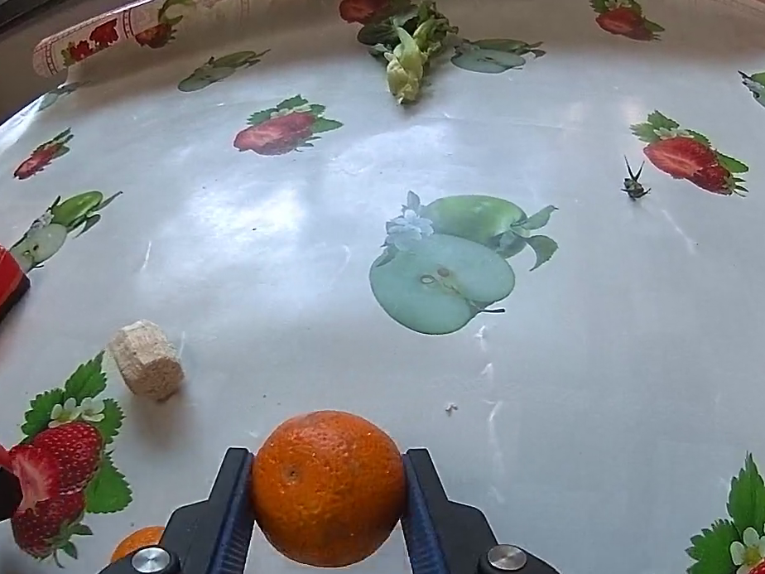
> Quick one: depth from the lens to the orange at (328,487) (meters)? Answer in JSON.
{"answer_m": 0.101}
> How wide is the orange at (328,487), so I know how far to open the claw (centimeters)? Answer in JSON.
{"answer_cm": 3.4}
